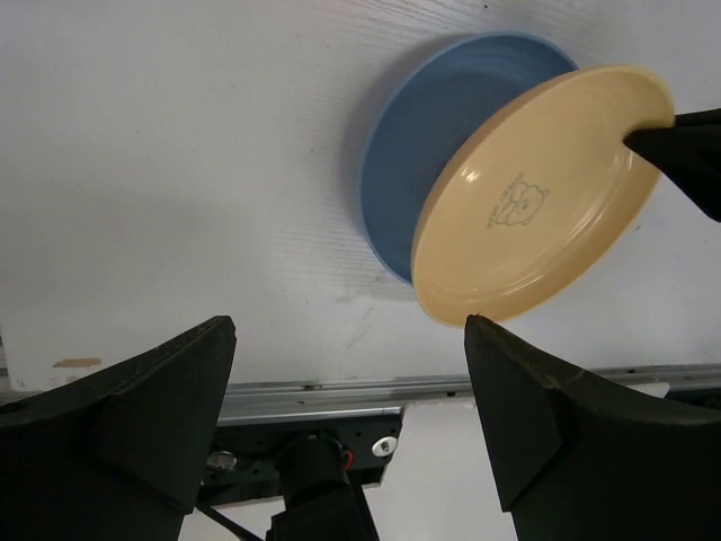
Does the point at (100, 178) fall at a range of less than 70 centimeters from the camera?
yes

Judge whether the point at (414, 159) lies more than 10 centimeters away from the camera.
yes

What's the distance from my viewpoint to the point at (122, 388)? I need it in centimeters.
8.6 centimeters

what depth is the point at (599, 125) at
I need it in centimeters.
27.9 centimeters

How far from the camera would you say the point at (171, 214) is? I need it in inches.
11.8 inches

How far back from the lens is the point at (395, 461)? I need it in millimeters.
505 millimeters

